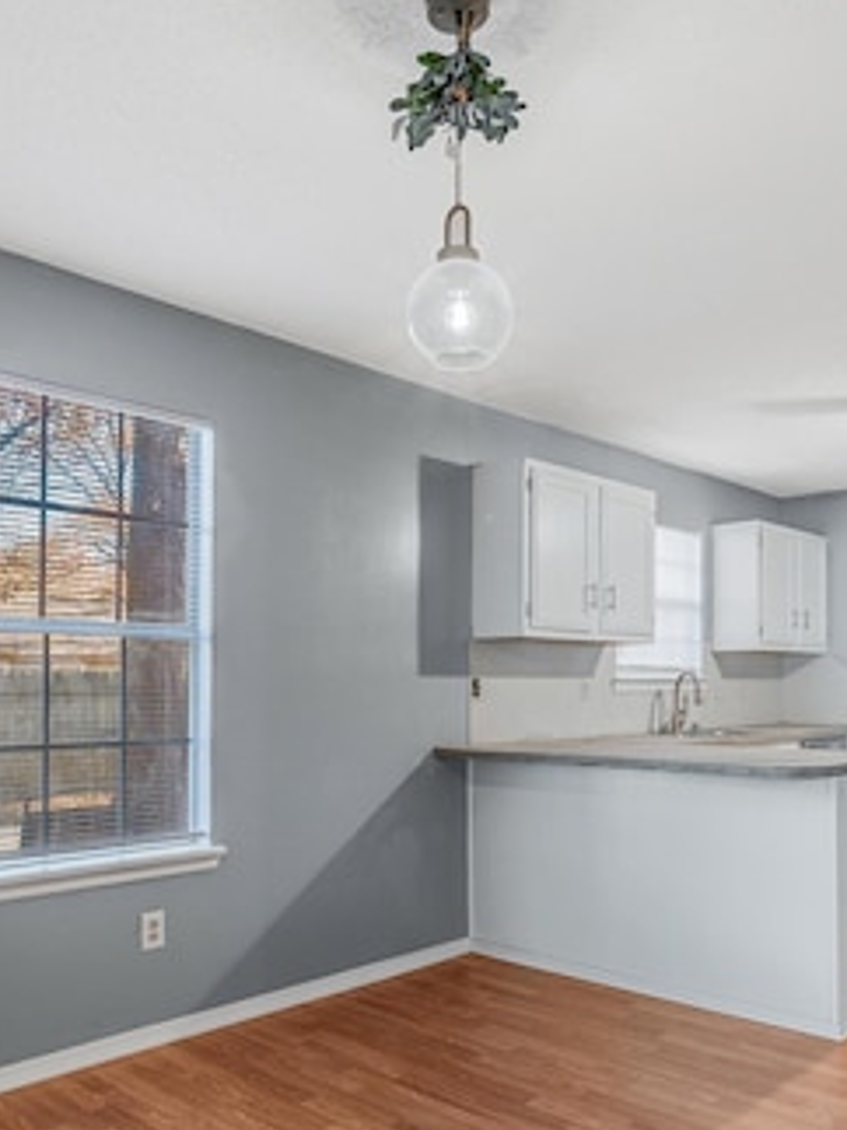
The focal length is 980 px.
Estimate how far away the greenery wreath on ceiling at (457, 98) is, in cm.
183.8
